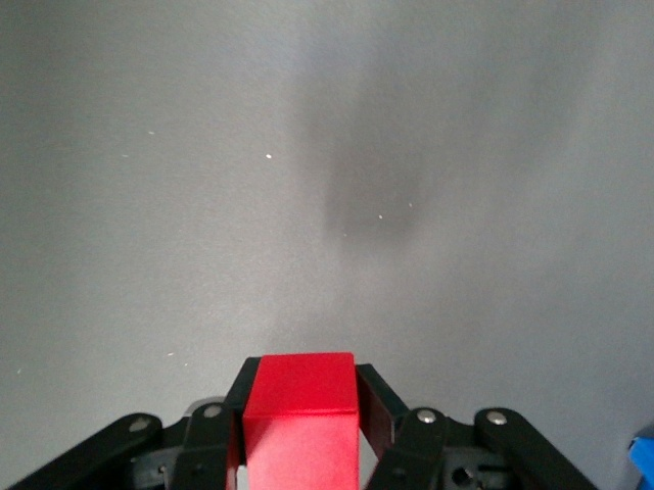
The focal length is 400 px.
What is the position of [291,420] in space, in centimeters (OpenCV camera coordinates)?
(-1.1, 5.0, 11.3)

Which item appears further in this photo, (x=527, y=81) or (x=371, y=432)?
(x=527, y=81)

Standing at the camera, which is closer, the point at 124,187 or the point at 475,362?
the point at 124,187

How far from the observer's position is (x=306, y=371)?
13.2cm

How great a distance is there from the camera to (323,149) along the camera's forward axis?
0.215 metres

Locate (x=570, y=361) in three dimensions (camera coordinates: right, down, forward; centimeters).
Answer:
(15.8, 7.6, 25.7)

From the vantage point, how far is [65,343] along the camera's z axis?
0.259 m

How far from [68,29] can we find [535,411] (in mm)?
361

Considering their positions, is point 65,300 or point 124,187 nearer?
point 124,187

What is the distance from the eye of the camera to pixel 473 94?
0.671 feet

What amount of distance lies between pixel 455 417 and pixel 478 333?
0.221ft

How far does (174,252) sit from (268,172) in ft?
0.250

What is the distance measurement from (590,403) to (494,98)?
0.710 feet

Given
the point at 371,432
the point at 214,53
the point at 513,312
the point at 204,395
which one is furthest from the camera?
the point at 204,395

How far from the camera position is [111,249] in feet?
0.775

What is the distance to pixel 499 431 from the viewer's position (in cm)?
10.0

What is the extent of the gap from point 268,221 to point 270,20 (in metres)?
0.103

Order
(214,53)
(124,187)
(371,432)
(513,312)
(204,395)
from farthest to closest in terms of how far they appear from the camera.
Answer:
(204,395) > (513,312) > (124,187) > (214,53) > (371,432)

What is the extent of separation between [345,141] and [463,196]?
0.073 m

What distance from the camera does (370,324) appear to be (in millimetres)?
250

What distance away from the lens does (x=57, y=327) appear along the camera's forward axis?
0.835 feet

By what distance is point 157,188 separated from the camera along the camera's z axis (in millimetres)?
223

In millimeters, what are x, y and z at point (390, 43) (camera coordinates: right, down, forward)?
(31, -102, 197)
